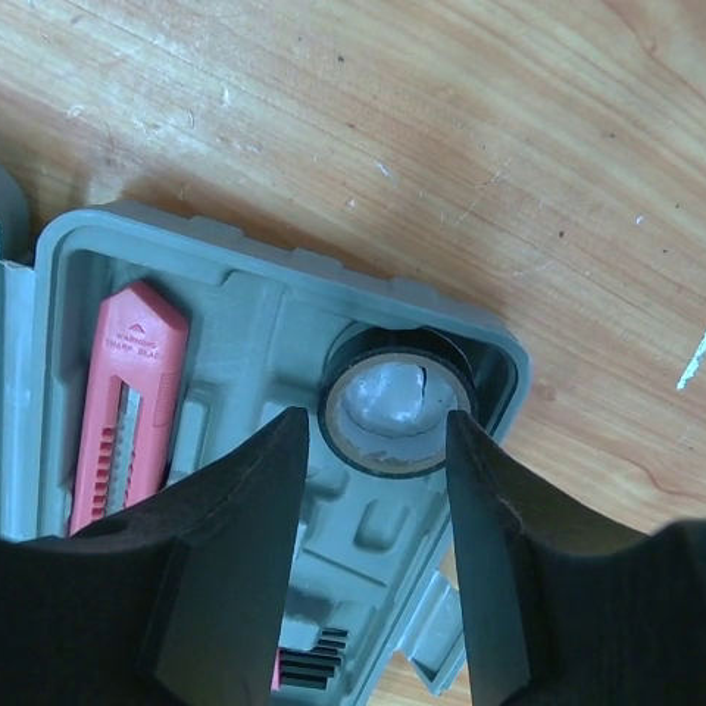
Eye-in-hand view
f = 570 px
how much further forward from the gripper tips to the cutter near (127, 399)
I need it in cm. roughly 1.1 cm
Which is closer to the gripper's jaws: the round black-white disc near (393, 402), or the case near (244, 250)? the round black-white disc
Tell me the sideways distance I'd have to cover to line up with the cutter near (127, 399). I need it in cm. left by 7.0 cm
